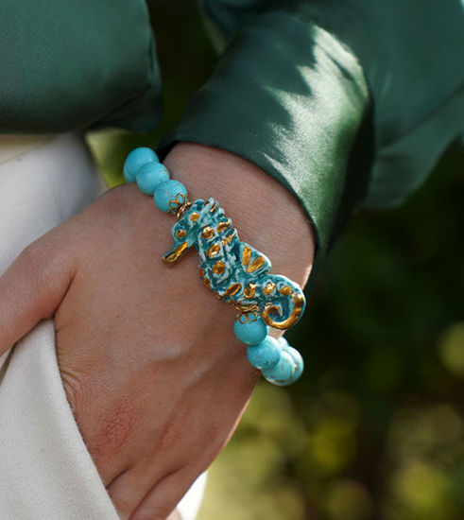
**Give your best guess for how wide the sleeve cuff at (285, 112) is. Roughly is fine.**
3 inches

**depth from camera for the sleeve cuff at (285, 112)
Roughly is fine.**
13 inches

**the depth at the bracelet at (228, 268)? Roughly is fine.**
12 inches

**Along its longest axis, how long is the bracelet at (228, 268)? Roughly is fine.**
3 inches

